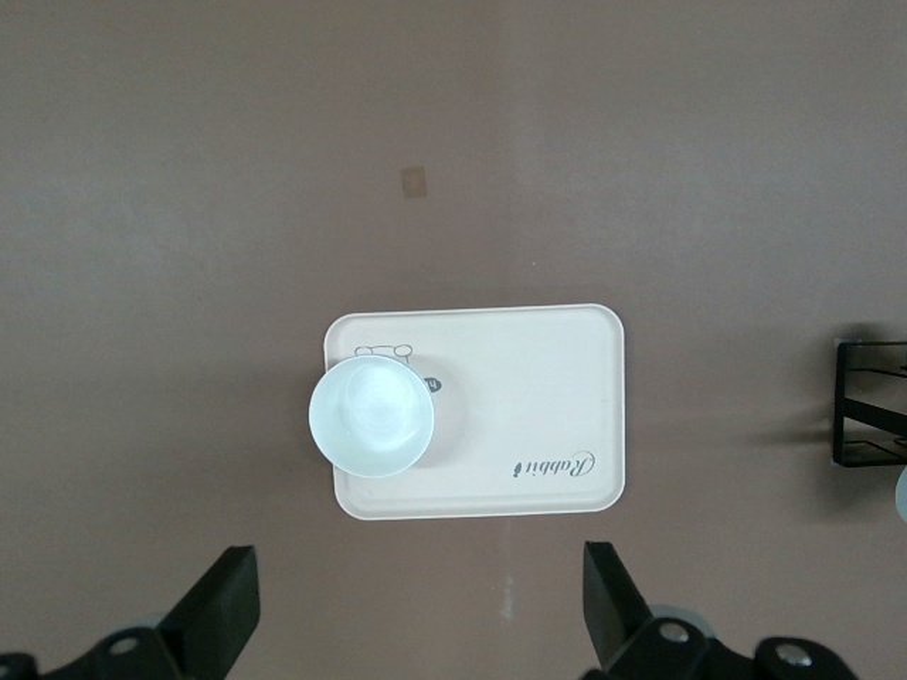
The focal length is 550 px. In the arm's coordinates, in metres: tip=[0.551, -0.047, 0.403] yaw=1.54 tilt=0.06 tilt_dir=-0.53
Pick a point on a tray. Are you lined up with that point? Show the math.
Tray: at (525, 381)
Going straight down, the gripper lands at: (458, 352)
Gap right in the picture ≈ 0.068 m
Gap up in the picture ≈ -0.032 m
Picture right, in the arm's axes = (cos(yaw), sin(yaw)) = (cos(1.54), sin(1.54)) = (0.031, 1.000)
Picture up, in the arm's axes = (-sin(yaw), cos(yaw)) = (-1.000, 0.031)
Move = gap right · picture right + gap up · picture up = 0.068 · (0.031, 1.000) + (-0.032) · (-1.000, 0.031) = (0.034, 0.067) m
New position = tip + move = (0.551, -0.047) + (0.034, 0.067) = (0.585, 0.020) m
Length of the move = √(0.034² + 0.067²) = 0.075 m
Lined up (within 0.02 m)? 0.075 ≥ 0.02, so no
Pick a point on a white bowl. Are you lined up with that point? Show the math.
White bowl: at (370, 410)
Going straight down, the gripper lands at: (458, 352)
Gap right in the picture ≈ -0.090 m
Gap up in the picture ≈ -0.055 m
Picture right, in the arm's axes = (cos(yaw), sin(yaw)) = (cos(1.54), sin(1.54)) = (0.031, 1.000)
Picture up, in the arm's axes = (-sin(yaw), cos(yaw)) = (-1.000, 0.031)
Move = gap right · picture right + gap up · picture up = -0.090 · (0.031, 1.000) + (-0.055) · (-1.000, 0.031) = (0.052, -0.092) m
New position = tip + move = (0.551, -0.047) + (0.052, -0.092) = (0.603, -0.139) m
Length of the move = √(0.052² + (-0.092)²) = 0.106 m
Lined up (within 0.02 m)? 0.106 ≥ 0.02, so no
